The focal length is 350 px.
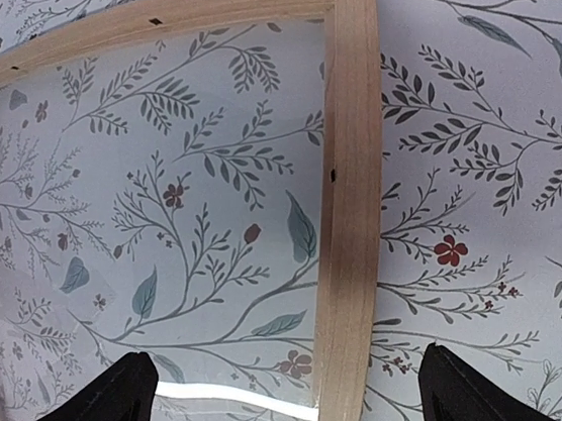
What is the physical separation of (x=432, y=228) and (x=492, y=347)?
0.067m

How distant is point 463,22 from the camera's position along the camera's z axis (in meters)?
0.137

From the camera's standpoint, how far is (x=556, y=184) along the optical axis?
126 mm

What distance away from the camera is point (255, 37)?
16.4 centimetres

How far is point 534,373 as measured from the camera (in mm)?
127

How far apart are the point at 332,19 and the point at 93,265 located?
0.190 metres

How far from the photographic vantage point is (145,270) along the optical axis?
17.9 cm

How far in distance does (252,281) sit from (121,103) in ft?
0.425

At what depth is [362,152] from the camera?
0.126m

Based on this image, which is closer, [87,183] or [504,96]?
[504,96]

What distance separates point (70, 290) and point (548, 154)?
28.6 cm

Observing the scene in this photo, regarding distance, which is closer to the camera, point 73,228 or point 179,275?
point 179,275

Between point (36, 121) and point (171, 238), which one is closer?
point (171, 238)

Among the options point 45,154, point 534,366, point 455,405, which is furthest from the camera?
point 45,154

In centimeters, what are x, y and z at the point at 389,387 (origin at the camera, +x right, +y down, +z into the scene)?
(5.2, 8.6, 14.6)

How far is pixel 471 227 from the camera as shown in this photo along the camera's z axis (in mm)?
138

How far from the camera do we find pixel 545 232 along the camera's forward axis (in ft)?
0.419

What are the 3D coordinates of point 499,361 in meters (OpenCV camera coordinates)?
(0.105, 0.074, 0.132)

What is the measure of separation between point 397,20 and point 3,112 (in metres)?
0.310

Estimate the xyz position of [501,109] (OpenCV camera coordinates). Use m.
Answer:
(0.103, -0.046, 0.133)

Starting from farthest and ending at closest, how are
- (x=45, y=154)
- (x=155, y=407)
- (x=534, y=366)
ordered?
(x=45, y=154) → (x=155, y=407) → (x=534, y=366)

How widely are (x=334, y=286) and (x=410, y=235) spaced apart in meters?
0.044

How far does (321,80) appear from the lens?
15.5 centimetres
